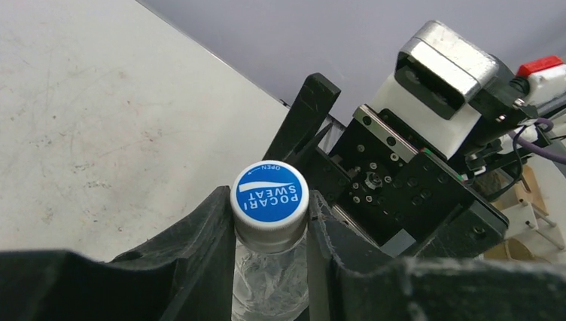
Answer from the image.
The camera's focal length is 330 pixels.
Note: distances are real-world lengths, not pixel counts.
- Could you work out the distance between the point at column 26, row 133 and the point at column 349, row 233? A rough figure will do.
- 0.49 meters
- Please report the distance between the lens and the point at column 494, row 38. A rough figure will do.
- 0.61 meters
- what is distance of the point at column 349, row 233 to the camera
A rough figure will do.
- 0.09 meters
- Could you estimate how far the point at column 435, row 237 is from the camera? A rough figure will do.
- 0.18 meters
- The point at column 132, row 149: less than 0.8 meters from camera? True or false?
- True
